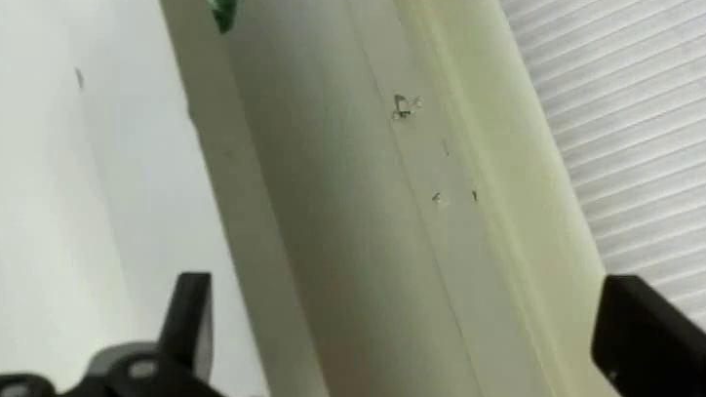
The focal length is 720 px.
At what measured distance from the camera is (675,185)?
2.620 ft

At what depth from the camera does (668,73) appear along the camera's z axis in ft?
2.666

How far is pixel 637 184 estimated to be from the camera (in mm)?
817

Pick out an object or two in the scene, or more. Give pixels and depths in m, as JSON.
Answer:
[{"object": "cream panel", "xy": [357, 182], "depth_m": 0.720}, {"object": "slatted blind", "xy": [700, 84], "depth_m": 0.797}]

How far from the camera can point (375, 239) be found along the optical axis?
707mm

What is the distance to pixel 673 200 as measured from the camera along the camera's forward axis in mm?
798

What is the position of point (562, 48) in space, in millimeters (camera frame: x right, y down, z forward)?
(238, -173, 869)

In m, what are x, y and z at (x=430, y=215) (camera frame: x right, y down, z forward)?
(0.070, 0.016, 0.681)

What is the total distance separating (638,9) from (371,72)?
0.326 metres

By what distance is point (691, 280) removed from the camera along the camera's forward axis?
0.783 m

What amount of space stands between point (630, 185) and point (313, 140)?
1.150ft

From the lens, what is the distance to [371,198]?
712mm

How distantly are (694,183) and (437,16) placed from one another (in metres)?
0.318

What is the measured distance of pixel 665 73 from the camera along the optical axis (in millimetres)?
814

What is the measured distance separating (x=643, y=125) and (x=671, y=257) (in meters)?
0.144
